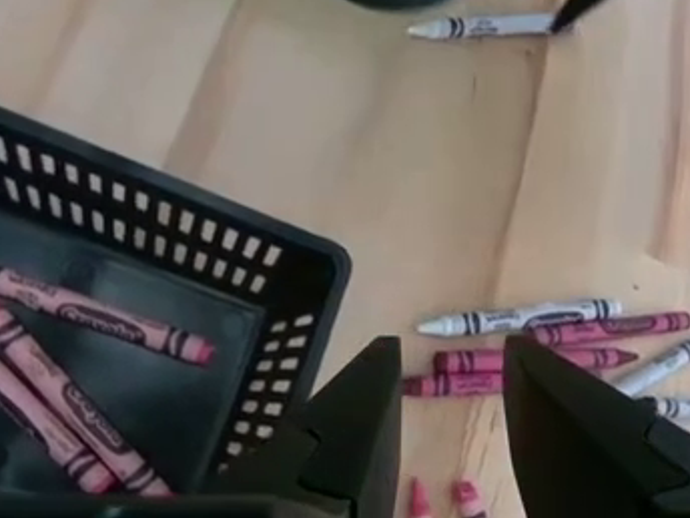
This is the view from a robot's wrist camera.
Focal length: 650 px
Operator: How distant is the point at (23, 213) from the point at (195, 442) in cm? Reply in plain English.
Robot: They're about 9.4 cm apart.
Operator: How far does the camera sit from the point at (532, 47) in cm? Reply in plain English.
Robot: The point at (532, 47) sits about 29.8 cm away.
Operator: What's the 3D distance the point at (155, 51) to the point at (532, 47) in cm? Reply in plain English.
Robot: About 16.8 cm apart.
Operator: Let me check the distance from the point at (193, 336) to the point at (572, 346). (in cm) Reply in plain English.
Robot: About 15.0 cm, straight-line.
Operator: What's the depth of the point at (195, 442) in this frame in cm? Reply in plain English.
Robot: Roughly 21.9 cm.
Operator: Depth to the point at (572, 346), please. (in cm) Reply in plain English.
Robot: 26.2 cm or so.
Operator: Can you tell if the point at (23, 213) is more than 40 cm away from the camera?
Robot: nope
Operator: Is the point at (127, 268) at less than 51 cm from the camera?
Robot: yep
